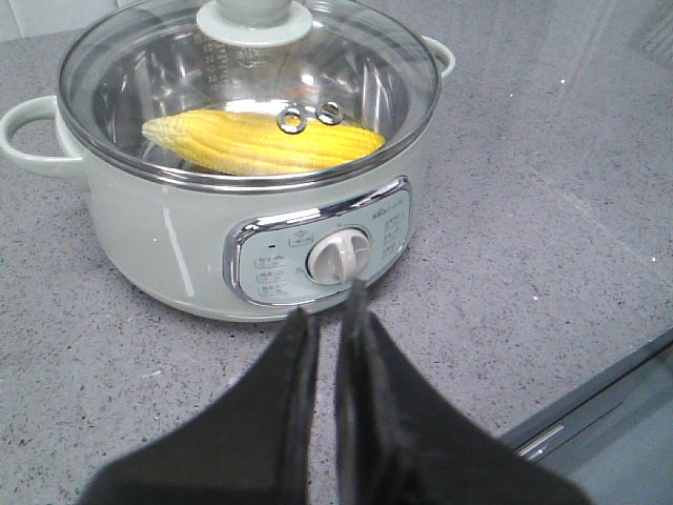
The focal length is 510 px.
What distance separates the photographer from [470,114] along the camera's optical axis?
0.556 meters

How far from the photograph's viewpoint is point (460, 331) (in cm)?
36.3

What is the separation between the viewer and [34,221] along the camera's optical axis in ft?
1.357

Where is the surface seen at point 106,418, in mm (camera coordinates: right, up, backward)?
(-136, -112, -307)

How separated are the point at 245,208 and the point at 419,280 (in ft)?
0.581

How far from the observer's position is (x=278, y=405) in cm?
7.4

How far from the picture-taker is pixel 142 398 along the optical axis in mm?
317

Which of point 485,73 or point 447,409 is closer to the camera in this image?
point 447,409

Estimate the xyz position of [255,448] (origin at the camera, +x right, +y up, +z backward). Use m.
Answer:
(-0.010, -0.027, -0.063)

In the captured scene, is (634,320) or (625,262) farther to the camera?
(625,262)

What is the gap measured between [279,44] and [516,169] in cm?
28.7

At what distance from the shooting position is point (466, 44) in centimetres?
66.7

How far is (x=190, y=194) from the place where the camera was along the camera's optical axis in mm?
258

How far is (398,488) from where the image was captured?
6.4cm

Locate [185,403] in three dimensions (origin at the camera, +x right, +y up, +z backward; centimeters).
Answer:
(-9.2, -10.6, -31.6)

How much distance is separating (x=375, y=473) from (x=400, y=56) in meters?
0.330

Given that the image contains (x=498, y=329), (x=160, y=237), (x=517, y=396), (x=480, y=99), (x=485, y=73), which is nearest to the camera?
(x=160, y=237)

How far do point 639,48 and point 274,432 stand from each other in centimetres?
78.4

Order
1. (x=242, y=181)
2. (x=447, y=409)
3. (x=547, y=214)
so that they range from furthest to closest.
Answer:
1. (x=547, y=214)
2. (x=242, y=181)
3. (x=447, y=409)

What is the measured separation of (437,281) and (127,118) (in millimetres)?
252

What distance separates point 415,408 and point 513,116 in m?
0.534

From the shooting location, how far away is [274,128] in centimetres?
36.4

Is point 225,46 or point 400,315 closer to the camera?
point 225,46
